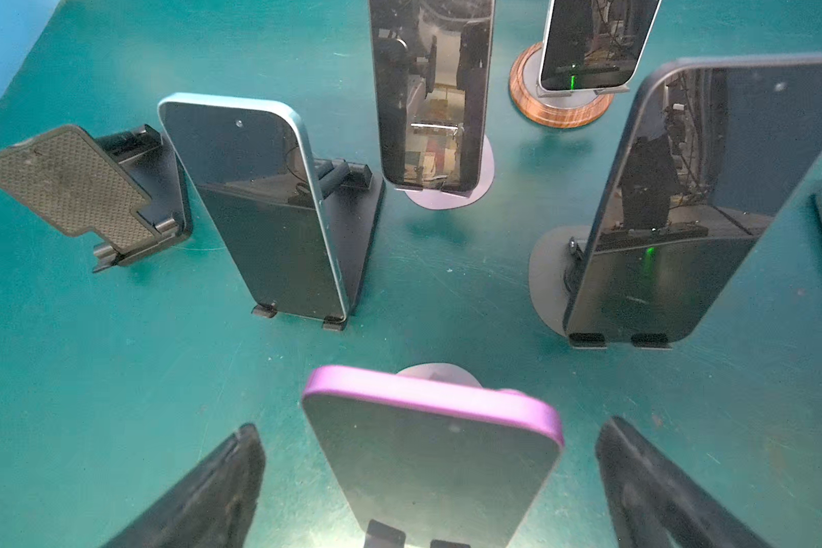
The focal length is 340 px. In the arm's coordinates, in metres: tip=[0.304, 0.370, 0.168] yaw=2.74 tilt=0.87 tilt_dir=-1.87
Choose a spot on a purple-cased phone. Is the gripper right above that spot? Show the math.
Purple-cased phone: at (442, 456)
Spot straight below the gripper: (419, 439)
Offset right in the image ≈ 0.006 m
Offset up in the image ≈ -0.005 m
Image right, in the arm's axes = (cos(yaw), sin(yaw)) = (cos(2.74), sin(2.74)) = (-0.920, 0.391)
Image up, in the arm's axes = (-sin(yaw), cos(yaw)) = (-0.391, -0.920)
Move = offset right × image right + offset up × image up = 0.006 × (-0.920, 0.391) + (-0.005) × (-0.391, -0.920) = (-0.004, 0.007) m
Goal = tip + move = (0.304, 0.370) + (-0.004, 0.007) = (0.300, 0.377) m
Distance to move = √((-0.004)² + 0.007²) = 0.008 m
Lined up (within 0.02 m)? 0.008 < 0.02, so yes
